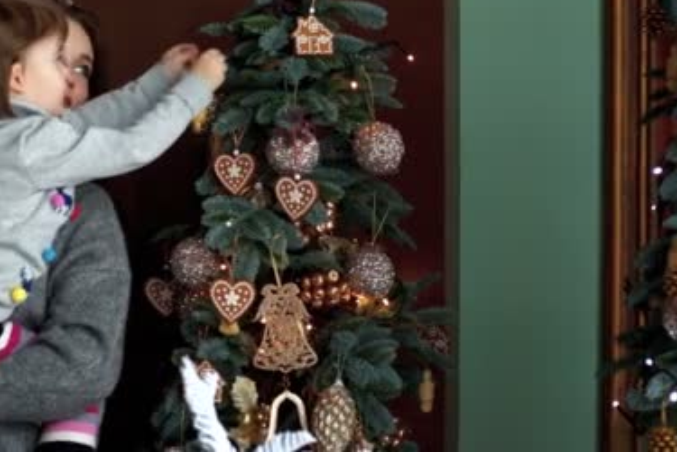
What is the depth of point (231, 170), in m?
2.223
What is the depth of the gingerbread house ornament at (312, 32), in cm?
220.3
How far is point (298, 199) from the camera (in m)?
2.189
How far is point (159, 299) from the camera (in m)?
2.383
